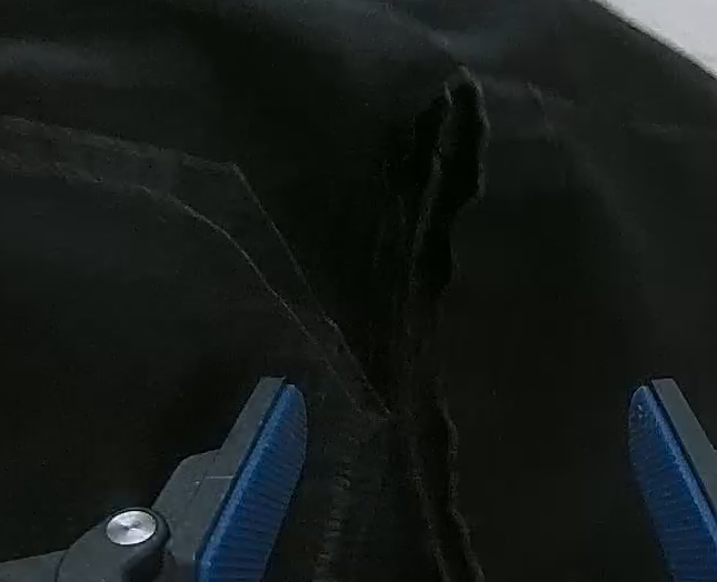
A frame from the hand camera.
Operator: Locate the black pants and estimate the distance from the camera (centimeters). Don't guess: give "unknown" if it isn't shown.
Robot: (65,281), 13 cm
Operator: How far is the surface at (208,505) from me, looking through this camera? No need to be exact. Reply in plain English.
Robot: Roughly 8 cm from the viewpoint.
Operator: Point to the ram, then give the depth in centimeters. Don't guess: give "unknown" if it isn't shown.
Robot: unknown
